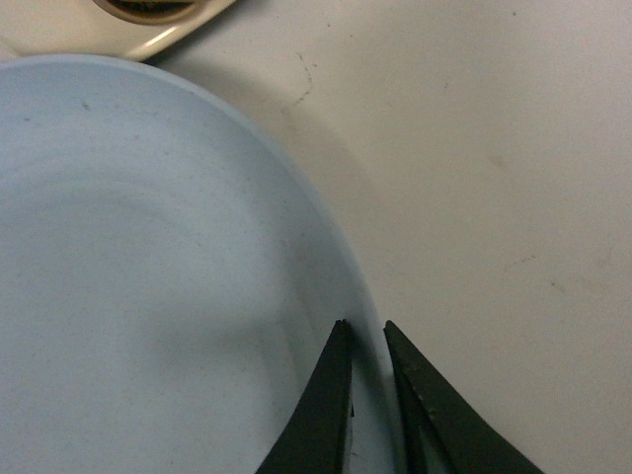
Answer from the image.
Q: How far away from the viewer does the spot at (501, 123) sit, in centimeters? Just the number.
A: 11.2
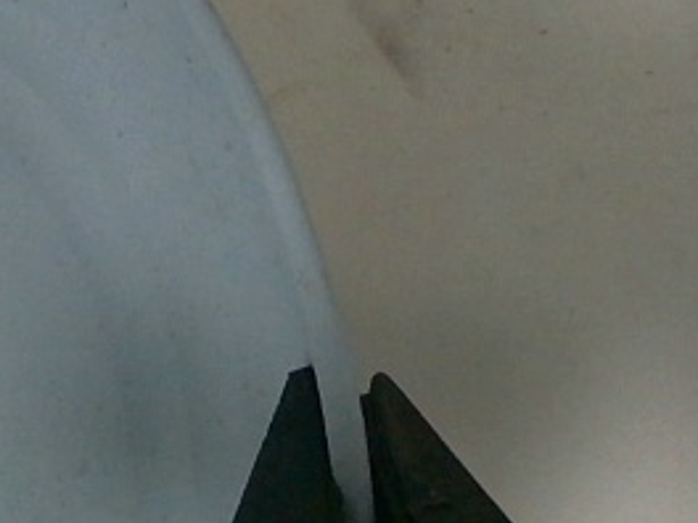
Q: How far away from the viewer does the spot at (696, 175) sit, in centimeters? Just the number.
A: 16.8
